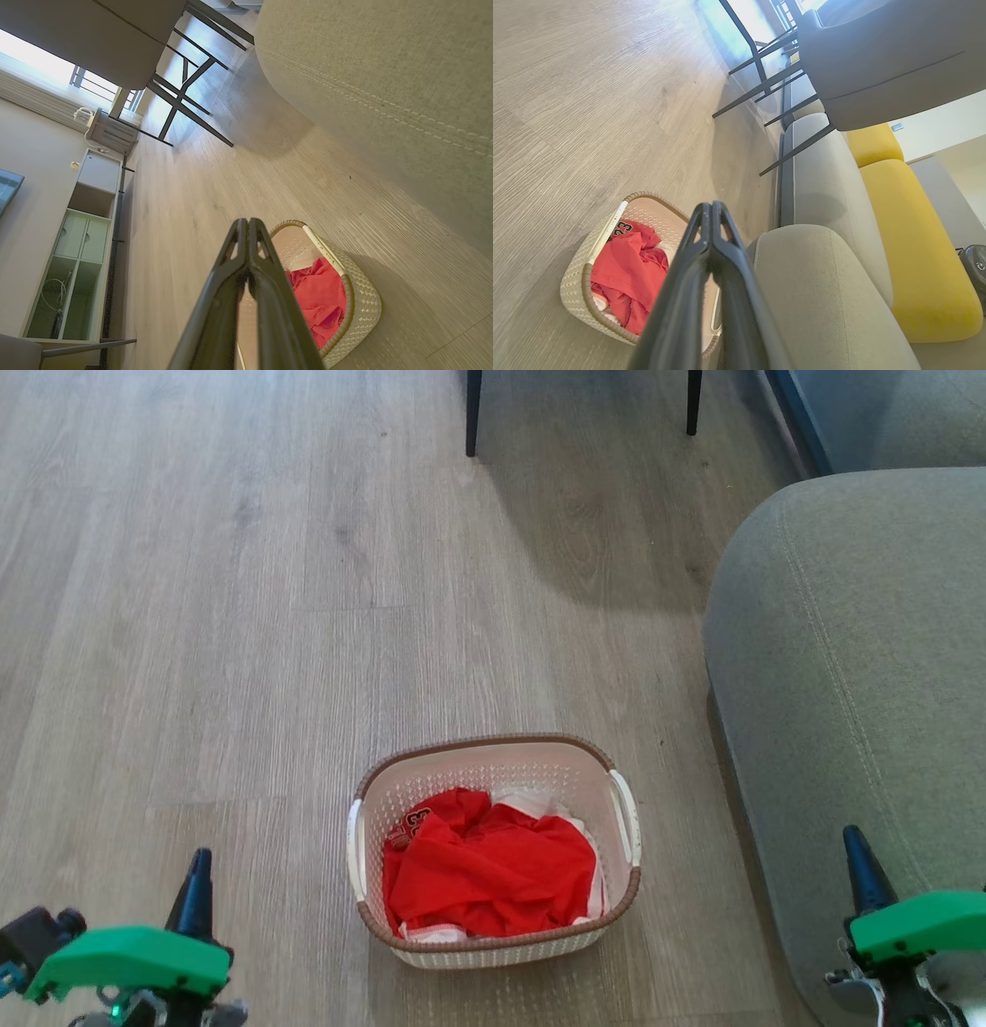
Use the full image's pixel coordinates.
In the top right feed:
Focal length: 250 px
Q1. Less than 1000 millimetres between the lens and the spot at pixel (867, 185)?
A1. No.

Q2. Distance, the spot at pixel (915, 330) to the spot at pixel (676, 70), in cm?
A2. About 170.4 centimetres apart.

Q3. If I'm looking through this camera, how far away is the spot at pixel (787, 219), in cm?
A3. Somewhere near 119.6 centimetres.

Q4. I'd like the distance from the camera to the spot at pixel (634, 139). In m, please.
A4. Somewhere near 0.675 metres.

